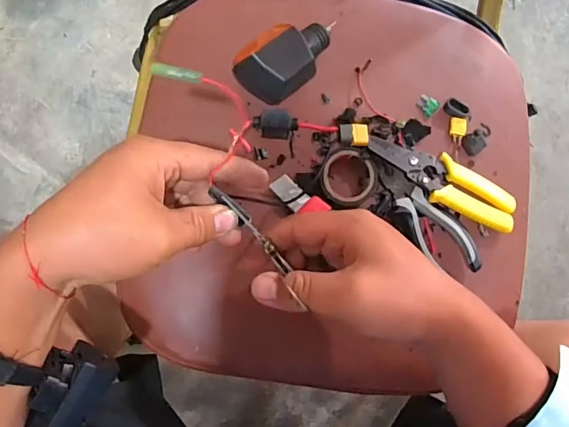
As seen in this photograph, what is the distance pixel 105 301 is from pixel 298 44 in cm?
32.8

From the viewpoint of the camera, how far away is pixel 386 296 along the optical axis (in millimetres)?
277

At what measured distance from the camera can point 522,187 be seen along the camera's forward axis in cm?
44.0

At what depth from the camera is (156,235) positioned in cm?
25.3

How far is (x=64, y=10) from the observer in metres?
0.907

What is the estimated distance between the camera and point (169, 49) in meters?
0.449

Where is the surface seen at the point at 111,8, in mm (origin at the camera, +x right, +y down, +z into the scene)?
(-357, -425, 909)

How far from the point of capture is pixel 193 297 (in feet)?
1.330

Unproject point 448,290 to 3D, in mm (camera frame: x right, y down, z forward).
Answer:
(101, 49, 286)

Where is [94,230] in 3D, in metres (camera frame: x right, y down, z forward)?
(-0.098, 0.011, 0.241)

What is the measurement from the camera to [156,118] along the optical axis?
0.446m

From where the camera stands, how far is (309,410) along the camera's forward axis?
2.744 feet

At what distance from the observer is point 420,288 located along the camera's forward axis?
282 millimetres
